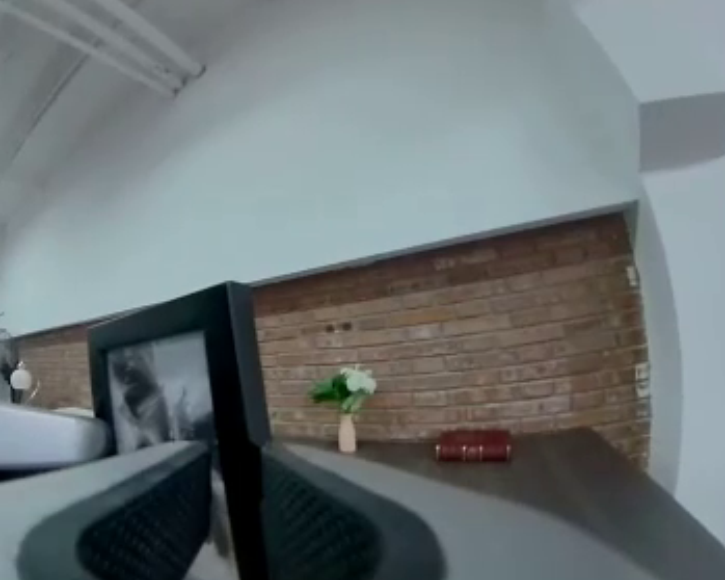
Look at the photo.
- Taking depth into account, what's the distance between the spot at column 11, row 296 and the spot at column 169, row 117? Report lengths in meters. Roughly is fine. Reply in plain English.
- The distance is about 3.1m.
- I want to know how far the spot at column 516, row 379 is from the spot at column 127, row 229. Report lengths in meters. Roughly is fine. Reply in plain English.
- Looks like 2.1m.
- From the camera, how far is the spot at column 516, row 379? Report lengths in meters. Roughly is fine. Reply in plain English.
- About 1.1m.
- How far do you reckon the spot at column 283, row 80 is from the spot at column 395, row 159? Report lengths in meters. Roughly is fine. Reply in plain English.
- Just about 0.7m.
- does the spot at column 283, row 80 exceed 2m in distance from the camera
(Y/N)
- N
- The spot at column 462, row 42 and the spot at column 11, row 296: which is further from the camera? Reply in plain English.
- Looks like the spot at column 11, row 296.
